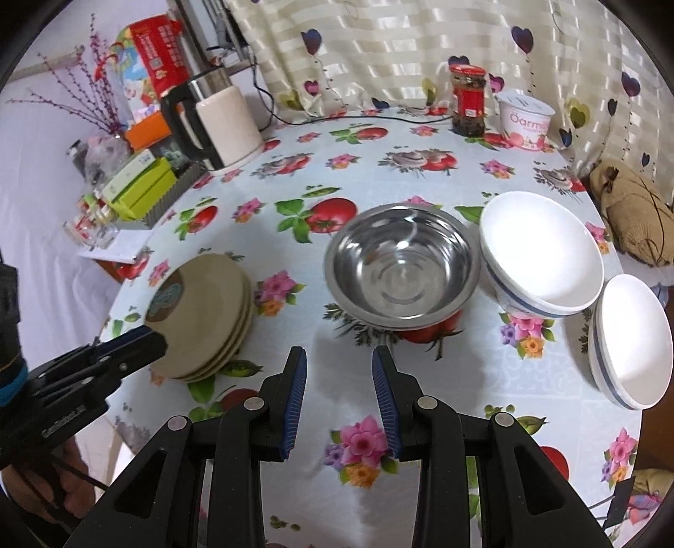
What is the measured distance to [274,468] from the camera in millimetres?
165

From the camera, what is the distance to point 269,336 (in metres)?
0.236

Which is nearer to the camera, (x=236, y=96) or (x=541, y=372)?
(x=541, y=372)

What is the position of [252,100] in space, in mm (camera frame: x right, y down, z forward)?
(-223, -495, 531)

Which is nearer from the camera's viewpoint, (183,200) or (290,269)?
(290,269)

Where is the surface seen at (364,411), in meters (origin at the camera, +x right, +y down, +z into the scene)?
(0.021, 0.094, 0.179)

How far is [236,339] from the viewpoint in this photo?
0.223 m

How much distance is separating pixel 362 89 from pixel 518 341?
575mm

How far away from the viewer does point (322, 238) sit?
292 mm

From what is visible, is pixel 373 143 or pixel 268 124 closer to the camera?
pixel 373 143

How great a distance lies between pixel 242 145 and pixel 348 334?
0.464 metres

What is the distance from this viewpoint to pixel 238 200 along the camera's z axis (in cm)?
39.6

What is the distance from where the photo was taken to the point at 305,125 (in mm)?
549

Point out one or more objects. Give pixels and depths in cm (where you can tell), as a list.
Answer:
- brown cushion (632, 215)
- steel bowl (402, 266): 23.9 cm

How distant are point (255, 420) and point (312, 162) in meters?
0.422

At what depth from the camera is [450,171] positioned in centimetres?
31.4

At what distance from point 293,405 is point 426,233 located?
0.191 metres

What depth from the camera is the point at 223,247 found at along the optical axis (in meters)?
0.334
